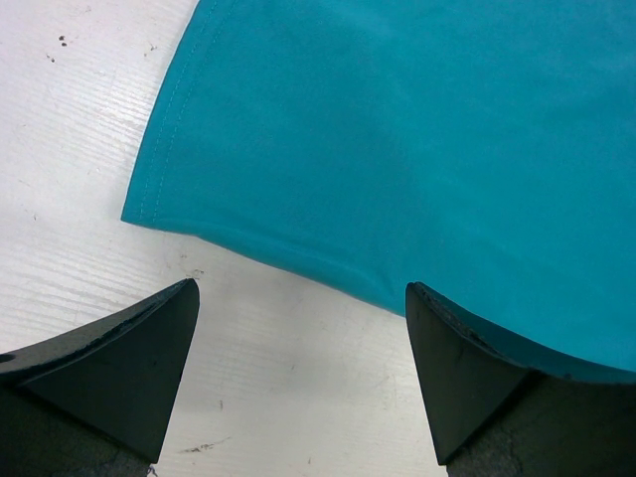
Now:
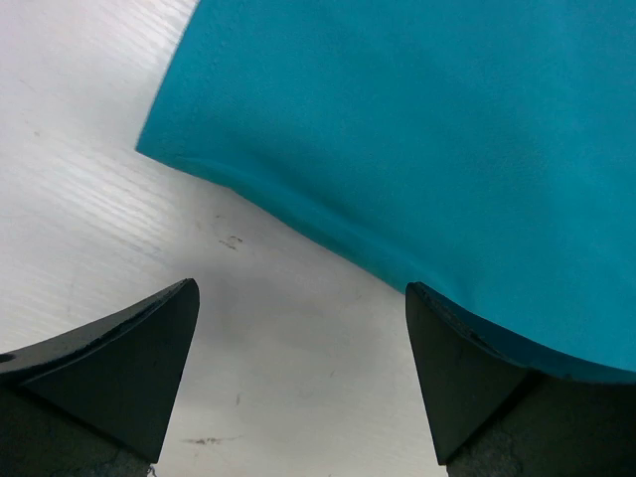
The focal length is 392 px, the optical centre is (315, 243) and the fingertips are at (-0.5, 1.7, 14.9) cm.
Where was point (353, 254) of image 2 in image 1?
[295, 267]
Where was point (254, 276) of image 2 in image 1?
[217, 298]
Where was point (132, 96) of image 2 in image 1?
[106, 180]
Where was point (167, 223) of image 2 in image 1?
[143, 268]
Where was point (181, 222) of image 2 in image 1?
[154, 265]
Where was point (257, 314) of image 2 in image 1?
[224, 327]
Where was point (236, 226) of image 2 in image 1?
[197, 261]
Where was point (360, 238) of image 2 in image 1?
[296, 254]
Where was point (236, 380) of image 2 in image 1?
[215, 385]
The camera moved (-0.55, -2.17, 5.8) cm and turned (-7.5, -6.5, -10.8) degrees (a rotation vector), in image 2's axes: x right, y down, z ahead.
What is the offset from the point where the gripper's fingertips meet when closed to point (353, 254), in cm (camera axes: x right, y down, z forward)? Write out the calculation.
In image 1: (295, 267)
Lens distortion: small
With the camera's turn undone = (295, 267) rotated by (7.5, 6.5, 10.8) degrees = (340, 216)
Shift in y = 216 - 254 = -38 px
Pixels from centre = 216 - 243 = -27 px
Depth = (focal length · move down - pixels from centre · move ahead) / shift = (392 · (-2.17) - (-27) · 5.8) / (-38) = (-850.64 - (-156.6)) / (-38) = -694.04 / (-38) = 18.3 cm
Right of the camera = (x - centre x) · depth / focal length = (353 - 315) · 18.3 / 392 = 1.8 cm
Down from the camera = (y - centre y) · depth / focal length = (254 - 243) · 18.3 / 392 = 0.5 cm
Offset = (right, down, depth) - fingertips = (1.8, 0.5, 18.3) - (-0.5, 1.7, 14.9) = (2.3, -1.2, 3.4) cm
Between the fingers? no
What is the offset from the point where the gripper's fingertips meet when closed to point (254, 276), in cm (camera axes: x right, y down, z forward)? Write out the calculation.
In image 1: (217, 298)
Lens distortion: small
With the camera's turn undone = (217, 298) rotated by (7.5, 6.5, 10.8) degrees = (260, 231)
Shift in y = 231 - 276 = -45 px
Pixels from centre = 231 - 243 = -12 px
Depth = (focal length · move down - pixels from centre · move ahead) / shift = (392 · (-2.17) - (-12) · 5.8) / (-45) = (-850.64 - (-69.6)) / (-45) = -781.04 / (-45) = 17.4 cm
Right of the camera = (x - centre x) · depth / focal length = (254 - 315) · 17.4 / 392 = -2.7 cm
Down from the camera = (y - centre y) · depth / focal length = (276 - 243) · 17.4 / 392 = 1.5 cm
Offset = (right, down, depth) - fingertips = (-2.7, 1.5, 17.4) - (-0.5, 1.7, 14.9) = (-2.2, -0.2, 2.5) cm
Between the fingers? no
